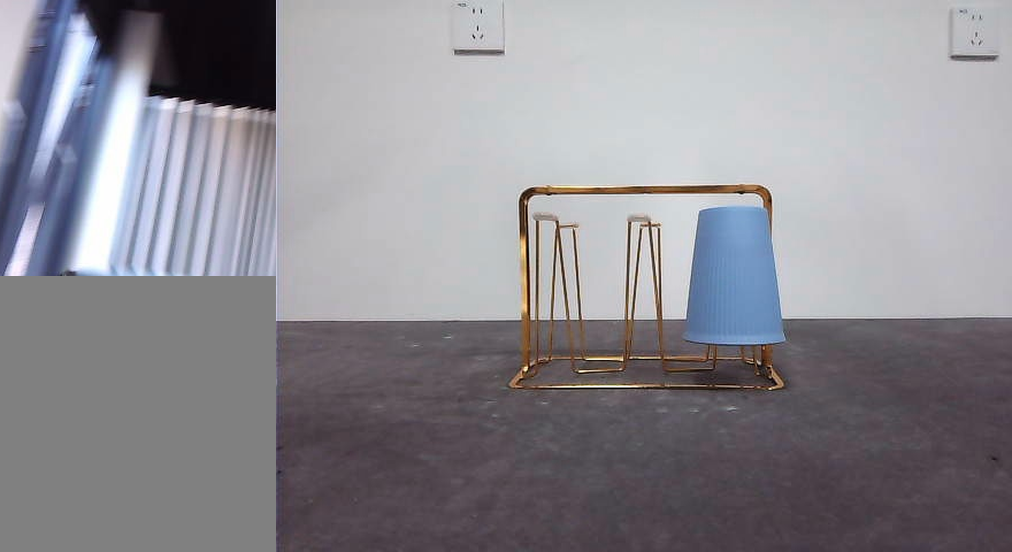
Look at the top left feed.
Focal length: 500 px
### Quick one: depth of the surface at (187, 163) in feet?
9.9 feet.

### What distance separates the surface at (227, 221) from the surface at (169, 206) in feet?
1.2 feet.

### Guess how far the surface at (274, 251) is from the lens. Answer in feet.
9.1 feet.

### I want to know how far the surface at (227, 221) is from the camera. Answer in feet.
9.4 feet.

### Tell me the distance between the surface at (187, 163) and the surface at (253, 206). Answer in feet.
1.6 feet.

